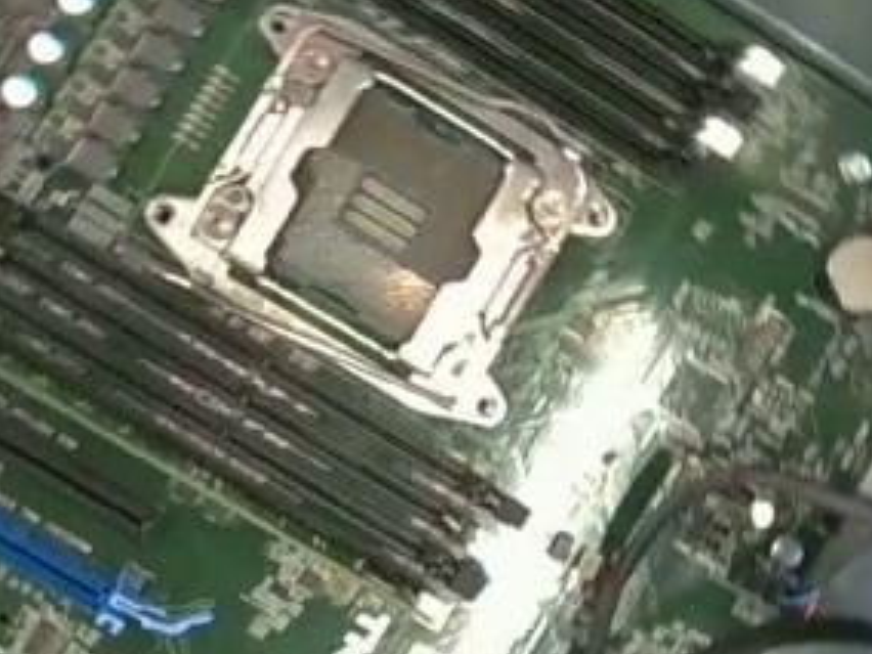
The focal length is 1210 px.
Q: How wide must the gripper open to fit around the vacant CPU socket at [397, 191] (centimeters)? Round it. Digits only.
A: 5
